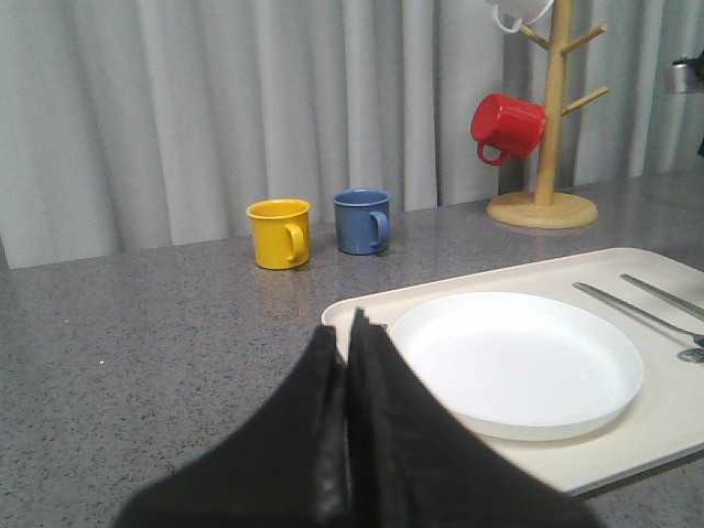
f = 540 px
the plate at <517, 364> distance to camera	0.434 metres
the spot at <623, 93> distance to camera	0.899 metres
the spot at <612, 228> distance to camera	0.725 metres
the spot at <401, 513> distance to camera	0.064 metres
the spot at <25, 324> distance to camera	0.545 metres
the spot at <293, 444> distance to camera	0.071 metres
